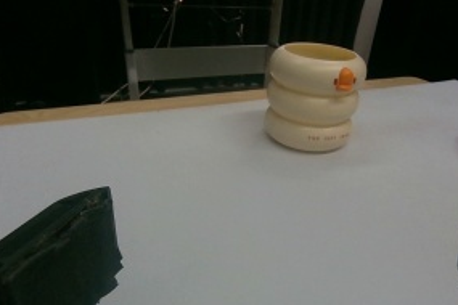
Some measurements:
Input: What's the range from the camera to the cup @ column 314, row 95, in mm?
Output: 350 millimetres
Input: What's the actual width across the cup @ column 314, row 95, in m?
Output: 0.10 metres
